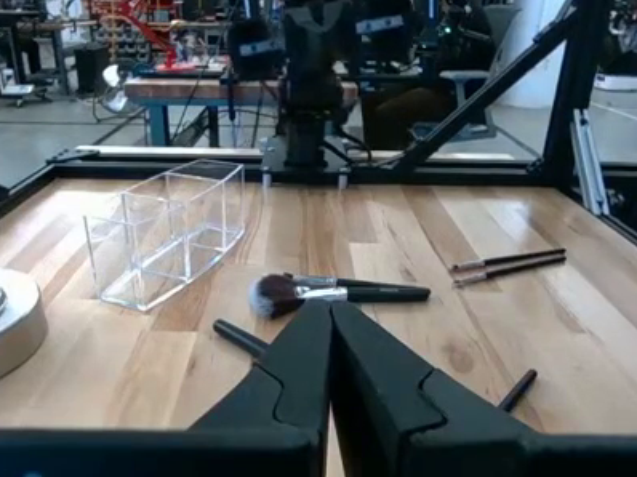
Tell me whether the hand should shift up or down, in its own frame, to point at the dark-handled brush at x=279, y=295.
down
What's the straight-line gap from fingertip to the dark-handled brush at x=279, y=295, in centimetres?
32.3
